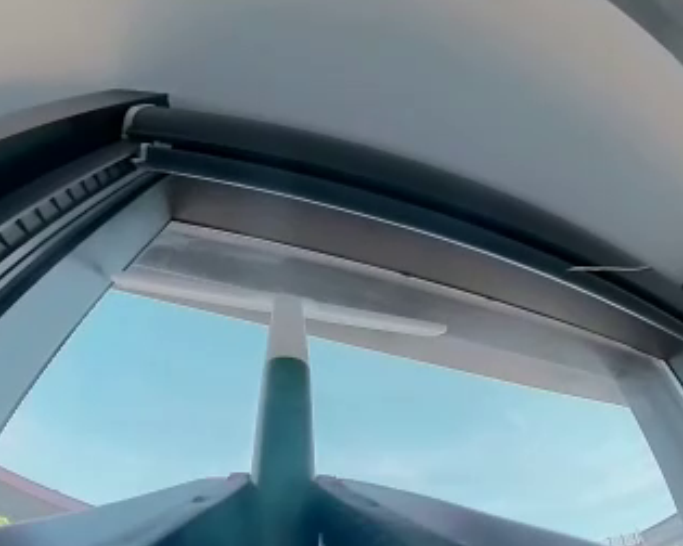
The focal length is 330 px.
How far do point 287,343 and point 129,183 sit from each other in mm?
182

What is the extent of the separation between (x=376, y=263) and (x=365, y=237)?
3.6 centimetres

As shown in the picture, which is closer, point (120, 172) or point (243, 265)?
point (120, 172)

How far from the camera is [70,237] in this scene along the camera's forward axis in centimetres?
15.1

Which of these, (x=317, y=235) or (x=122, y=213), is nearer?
(x=122, y=213)

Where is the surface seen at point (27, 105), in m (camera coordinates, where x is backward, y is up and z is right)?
(-0.295, 0.244, -0.397)

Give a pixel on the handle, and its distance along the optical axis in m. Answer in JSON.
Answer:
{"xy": [276, 497], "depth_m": 0.090}

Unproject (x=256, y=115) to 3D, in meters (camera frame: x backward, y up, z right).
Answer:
(-0.342, 0.176, -0.088)

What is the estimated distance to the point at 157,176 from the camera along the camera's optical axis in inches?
9.77

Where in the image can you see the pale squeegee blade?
[280,308]

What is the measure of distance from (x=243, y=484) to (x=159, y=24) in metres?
0.42

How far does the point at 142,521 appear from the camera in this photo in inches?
2.19

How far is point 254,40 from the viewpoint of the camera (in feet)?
0.98

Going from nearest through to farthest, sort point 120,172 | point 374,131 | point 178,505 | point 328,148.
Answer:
point 178,505 < point 120,172 < point 328,148 < point 374,131

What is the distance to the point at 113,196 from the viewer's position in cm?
19.3

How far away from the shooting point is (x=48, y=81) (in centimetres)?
28.7

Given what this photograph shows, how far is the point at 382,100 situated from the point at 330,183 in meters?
0.15

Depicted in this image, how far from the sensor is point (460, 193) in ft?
0.94

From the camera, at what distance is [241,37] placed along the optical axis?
296mm

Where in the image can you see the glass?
(495,410)
